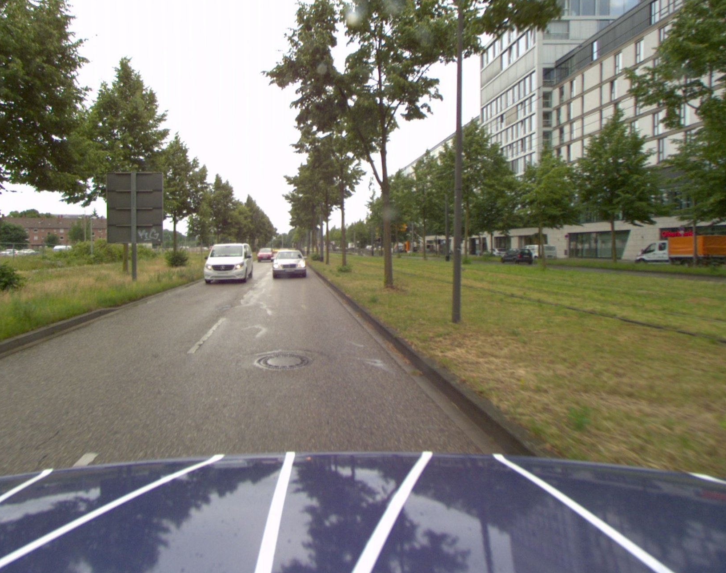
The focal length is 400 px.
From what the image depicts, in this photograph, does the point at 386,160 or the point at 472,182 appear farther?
the point at 472,182

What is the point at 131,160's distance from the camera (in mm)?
19826

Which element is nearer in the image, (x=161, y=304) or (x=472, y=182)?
(x=161, y=304)

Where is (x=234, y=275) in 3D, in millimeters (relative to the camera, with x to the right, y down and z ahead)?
(-5835, -485, 17259)

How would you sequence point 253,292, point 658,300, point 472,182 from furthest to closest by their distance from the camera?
point 472,182
point 253,292
point 658,300

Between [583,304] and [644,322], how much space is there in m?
2.29

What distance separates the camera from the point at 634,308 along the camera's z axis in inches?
416

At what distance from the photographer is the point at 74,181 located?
10806 mm

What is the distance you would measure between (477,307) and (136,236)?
44.0ft

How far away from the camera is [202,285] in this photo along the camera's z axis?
1752cm

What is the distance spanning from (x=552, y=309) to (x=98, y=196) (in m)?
20.6

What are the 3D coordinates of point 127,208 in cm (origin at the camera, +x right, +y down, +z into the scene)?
(-1000, -327, 1535)

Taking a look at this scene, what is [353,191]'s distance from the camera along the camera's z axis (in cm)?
3065

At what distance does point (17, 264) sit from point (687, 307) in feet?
108

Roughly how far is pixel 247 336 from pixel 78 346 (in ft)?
9.78

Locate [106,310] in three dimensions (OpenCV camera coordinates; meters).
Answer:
(-6.55, 0.65, 9.34)

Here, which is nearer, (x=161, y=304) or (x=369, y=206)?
(x=161, y=304)

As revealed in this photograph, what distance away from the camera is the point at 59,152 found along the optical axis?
37.0 feet

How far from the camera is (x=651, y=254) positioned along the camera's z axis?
3619cm

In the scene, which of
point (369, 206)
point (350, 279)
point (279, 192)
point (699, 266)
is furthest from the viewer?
point (369, 206)

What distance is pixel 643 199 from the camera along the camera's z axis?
35.4 m

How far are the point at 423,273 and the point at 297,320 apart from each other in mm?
12923

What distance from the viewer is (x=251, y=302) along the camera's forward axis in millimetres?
12059
